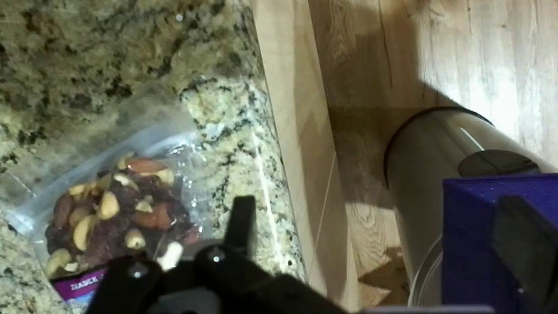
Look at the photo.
ok so point [302, 257] and point [308, 151], which one is further away from the camera in this shot
Options: point [302, 257] | point [308, 151]
point [308, 151]
need distance point [302, 257] to point [188, 46]
Options: 16.2cm | 4.9cm | 8.9cm
16.2cm
How much distance separates the camera from point [188, 46]?
Options: 27.6cm | 18.9cm
27.6cm
Quick check: how far is point [164, 21] from point [40, 239]?
Options: 30.6cm | 8.2cm | 4.3cm | 15.9cm
15.9cm
Tell me the distance from the camera to point [97, 96].
Options: 5.5cm | 9.6cm | 16.8cm | 29.5cm
29.5cm
What's farther from the viewpoint: point [231, 257] or point [164, 21]?
Options: point [231, 257] | point [164, 21]
point [164, 21]
Tell me how far it is between point [308, 151] and point [97, 96].
Options: 23.3cm | 40.4cm
40.4cm
Is point [40, 239] at less than 50cm from the camera?
Options: No | Yes
Yes
